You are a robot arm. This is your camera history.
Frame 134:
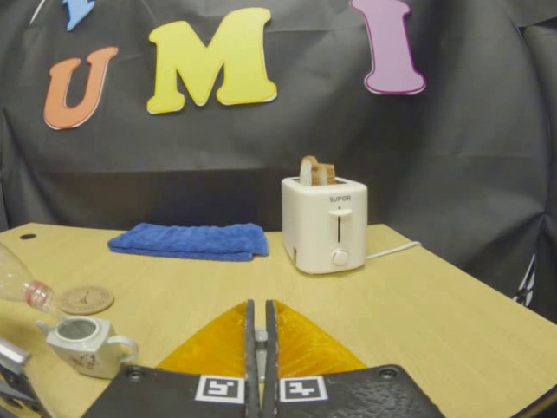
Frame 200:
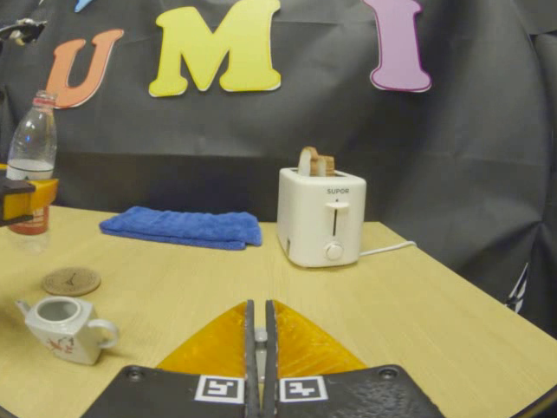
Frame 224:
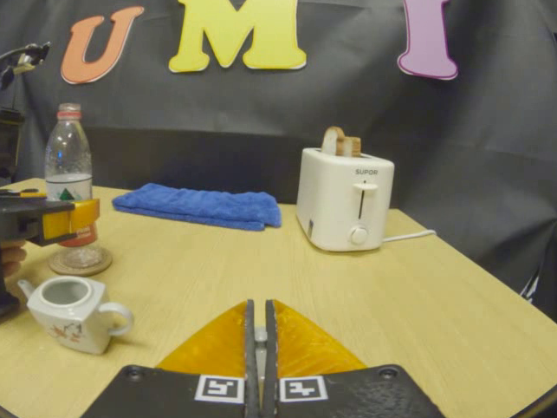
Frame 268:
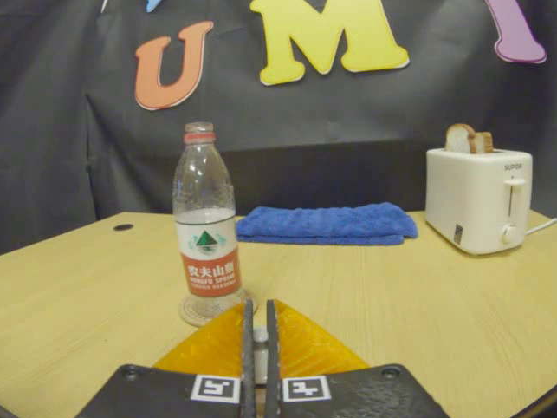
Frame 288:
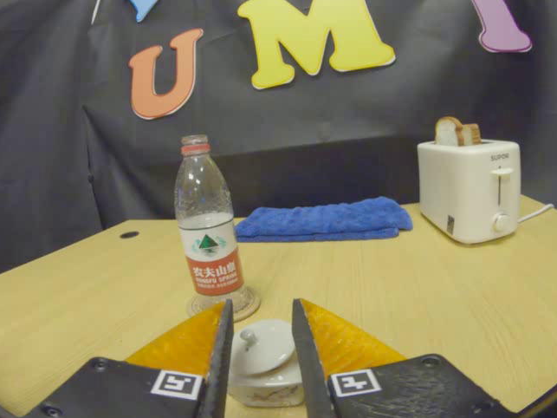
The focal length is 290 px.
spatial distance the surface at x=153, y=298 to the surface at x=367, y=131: 58.2 cm
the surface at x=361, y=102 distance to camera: 60.5 cm
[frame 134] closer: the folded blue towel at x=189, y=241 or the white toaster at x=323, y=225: The white toaster
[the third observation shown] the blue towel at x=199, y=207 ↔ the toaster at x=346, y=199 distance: 32.1 cm
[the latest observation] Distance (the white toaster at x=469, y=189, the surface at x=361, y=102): 36.0 cm
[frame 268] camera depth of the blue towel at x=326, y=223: 56.5 cm
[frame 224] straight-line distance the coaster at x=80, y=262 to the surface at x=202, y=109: 51.9 cm
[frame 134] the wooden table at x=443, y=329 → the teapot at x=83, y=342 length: 37.5 cm
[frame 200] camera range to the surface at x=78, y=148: 72.0 cm
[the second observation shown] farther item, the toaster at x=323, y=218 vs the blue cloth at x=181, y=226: The blue cloth
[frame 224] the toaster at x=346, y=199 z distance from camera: 42.4 cm
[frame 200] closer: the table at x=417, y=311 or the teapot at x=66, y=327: The teapot
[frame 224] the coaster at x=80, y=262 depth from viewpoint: 31.5 cm
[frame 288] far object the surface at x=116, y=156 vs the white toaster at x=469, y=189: The surface at x=116, y=156
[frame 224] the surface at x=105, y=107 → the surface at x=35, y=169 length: 46.1 cm
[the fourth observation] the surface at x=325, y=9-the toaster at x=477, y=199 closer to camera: The toaster at x=477, y=199
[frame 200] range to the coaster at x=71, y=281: 32.9 cm
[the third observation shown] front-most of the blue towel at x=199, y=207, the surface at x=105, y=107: The blue towel at x=199, y=207
